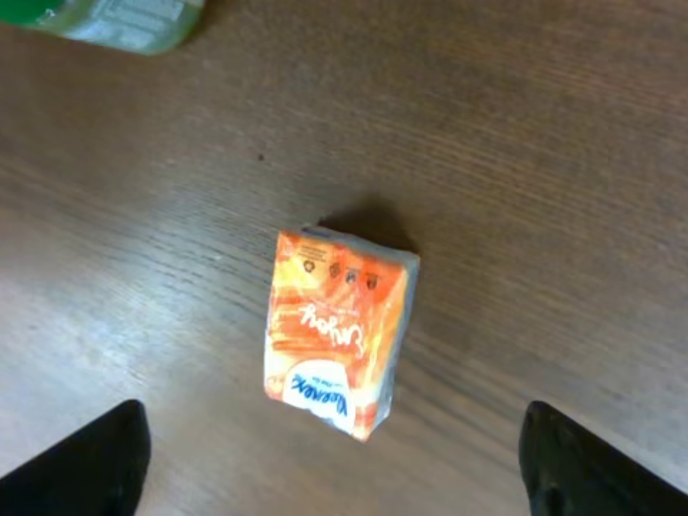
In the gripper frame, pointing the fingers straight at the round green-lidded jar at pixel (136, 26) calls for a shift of 7.5 centimetres left and 7.8 centimetres up.
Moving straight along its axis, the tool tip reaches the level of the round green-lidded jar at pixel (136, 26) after 12.7 centimetres.
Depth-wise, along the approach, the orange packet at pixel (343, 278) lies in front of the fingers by 7.8 centimetres.
